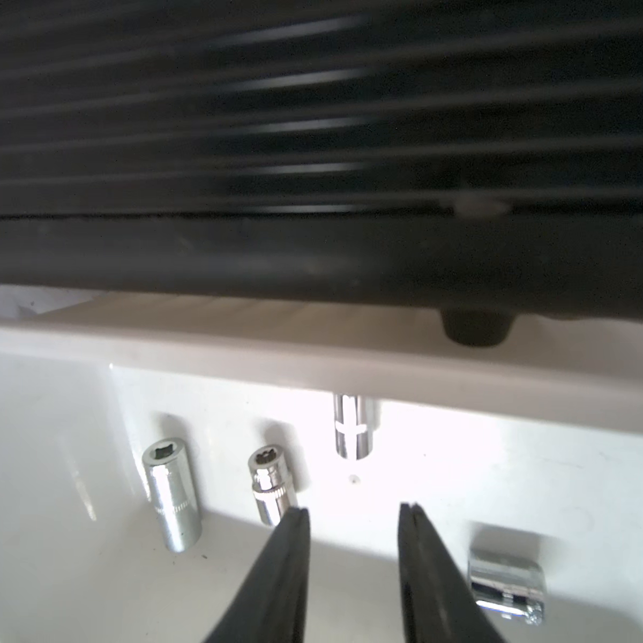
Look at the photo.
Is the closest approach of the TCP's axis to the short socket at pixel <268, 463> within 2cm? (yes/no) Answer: no
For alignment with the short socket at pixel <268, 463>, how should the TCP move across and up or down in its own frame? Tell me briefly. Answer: Shift 3.4cm left and 2.1cm down.
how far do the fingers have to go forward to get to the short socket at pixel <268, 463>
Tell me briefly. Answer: 3.9cm from the fingertips.
